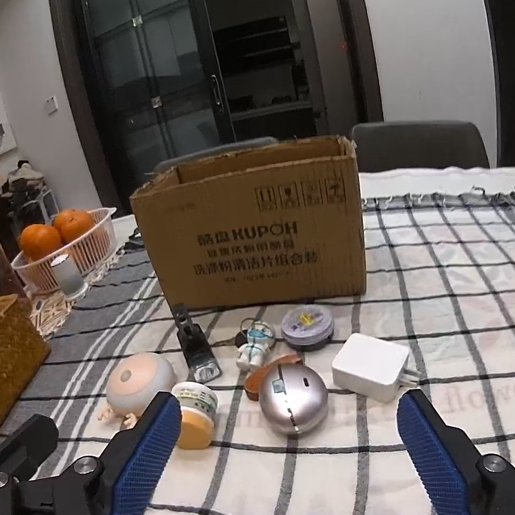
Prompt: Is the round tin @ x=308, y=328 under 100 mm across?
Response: Yes

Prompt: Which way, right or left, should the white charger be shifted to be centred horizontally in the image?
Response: left

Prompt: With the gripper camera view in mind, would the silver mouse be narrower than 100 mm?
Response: Yes

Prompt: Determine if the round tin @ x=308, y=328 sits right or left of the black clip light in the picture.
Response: right

